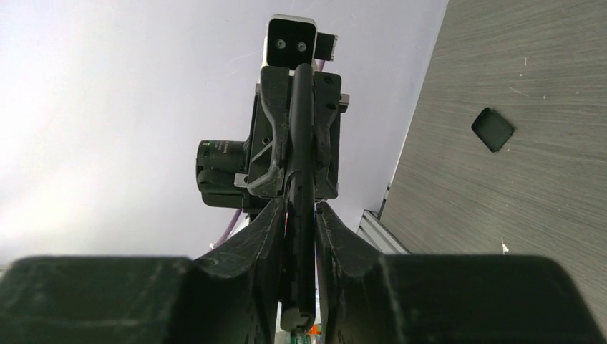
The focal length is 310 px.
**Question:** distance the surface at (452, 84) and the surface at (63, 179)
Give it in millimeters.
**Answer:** 811 mm

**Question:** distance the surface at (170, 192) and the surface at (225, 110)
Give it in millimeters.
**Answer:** 225 mm

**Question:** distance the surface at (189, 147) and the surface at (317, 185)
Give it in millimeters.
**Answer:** 581 mm

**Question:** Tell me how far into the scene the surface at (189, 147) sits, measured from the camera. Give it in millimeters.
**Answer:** 686 mm

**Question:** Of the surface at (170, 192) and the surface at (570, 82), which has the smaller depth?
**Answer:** The surface at (570, 82)

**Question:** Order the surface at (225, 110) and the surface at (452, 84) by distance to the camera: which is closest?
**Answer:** The surface at (452, 84)

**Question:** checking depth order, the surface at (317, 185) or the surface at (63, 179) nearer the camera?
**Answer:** The surface at (317, 185)

